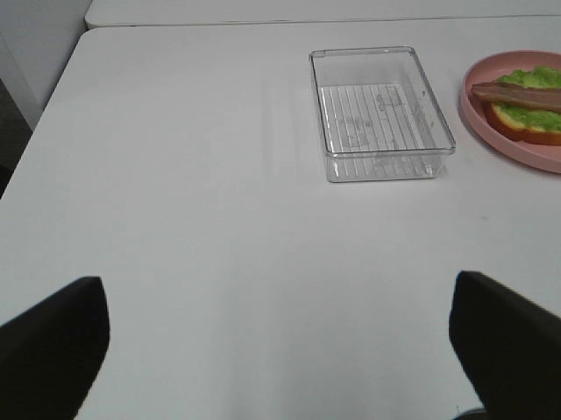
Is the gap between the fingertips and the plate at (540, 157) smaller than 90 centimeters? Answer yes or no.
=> yes
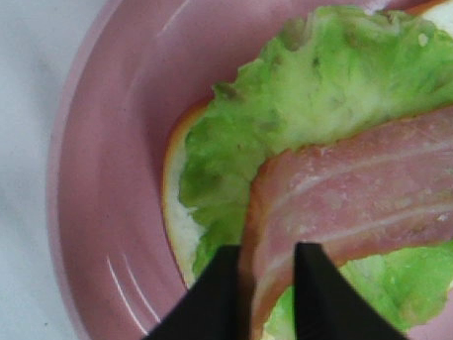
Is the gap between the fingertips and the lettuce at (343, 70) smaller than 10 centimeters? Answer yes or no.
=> yes
